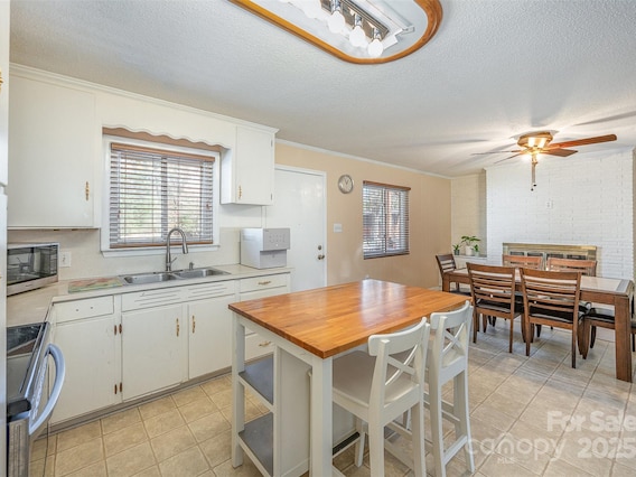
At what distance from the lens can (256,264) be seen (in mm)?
2914

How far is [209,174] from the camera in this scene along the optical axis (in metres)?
3.02

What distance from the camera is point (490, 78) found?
214cm

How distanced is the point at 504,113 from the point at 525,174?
8.95ft

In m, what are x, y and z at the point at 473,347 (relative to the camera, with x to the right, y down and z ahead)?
(1.67, 1.19, 3.27)

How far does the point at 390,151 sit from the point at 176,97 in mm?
2831

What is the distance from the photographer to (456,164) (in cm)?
494

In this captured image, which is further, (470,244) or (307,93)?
(470,244)

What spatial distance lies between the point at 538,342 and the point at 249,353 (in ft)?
10.5

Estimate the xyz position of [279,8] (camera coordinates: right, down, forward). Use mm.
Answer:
(-192, -1114, 1414)

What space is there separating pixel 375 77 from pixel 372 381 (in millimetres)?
1926

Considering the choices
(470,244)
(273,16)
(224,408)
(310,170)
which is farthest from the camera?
(470,244)

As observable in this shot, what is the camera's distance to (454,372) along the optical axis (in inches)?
59.7

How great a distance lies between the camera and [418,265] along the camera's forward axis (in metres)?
5.49

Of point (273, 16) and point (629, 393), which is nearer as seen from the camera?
point (273, 16)

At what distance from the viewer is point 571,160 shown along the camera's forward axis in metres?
4.57

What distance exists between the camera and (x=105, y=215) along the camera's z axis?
238 centimetres

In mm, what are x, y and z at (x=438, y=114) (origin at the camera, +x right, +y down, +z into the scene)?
(1111, -1153, 2796)

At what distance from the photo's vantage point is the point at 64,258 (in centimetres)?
221

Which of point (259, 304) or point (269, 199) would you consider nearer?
point (259, 304)

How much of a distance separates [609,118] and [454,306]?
9.12 ft

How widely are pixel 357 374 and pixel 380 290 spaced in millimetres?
738

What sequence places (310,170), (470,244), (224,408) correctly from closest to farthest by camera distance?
1. (224,408)
2. (310,170)
3. (470,244)
